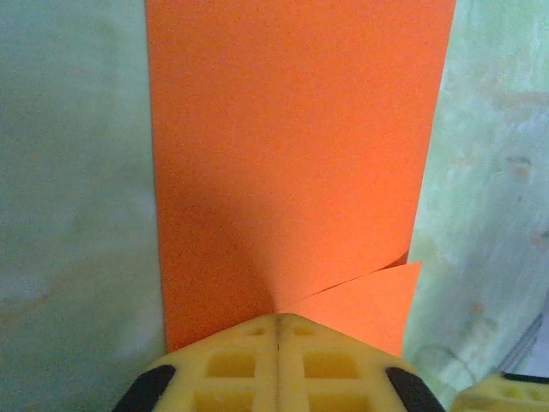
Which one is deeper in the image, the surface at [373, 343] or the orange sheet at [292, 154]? That's the surface at [373, 343].
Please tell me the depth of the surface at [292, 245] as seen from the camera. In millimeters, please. 90 mm or so.
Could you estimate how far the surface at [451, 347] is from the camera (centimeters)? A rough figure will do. Roughly 23 cm.
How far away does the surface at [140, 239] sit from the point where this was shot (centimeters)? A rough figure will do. 6 cm from the camera.
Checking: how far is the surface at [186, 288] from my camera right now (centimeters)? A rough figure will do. Roughly 7 cm from the viewpoint.
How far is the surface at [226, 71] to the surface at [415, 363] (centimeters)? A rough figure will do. I'd say 19 cm.
